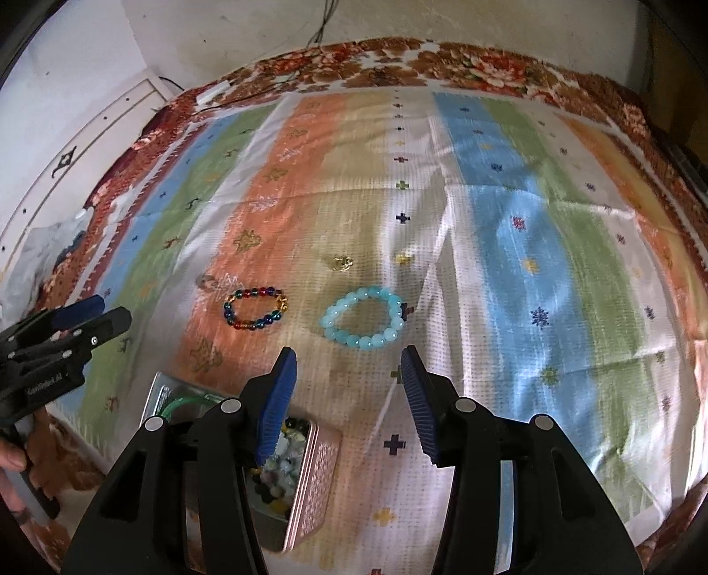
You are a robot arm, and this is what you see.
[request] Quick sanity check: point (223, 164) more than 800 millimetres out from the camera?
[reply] no
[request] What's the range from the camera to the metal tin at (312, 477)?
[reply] 125 millimetres
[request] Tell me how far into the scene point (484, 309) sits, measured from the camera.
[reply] 223 millimetres
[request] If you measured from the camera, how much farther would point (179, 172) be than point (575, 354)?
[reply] 276 millimetres
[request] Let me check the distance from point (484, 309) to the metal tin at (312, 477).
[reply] 192 millimetres
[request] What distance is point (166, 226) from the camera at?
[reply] 360 millimetres
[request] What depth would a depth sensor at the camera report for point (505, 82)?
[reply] 504 millimetres
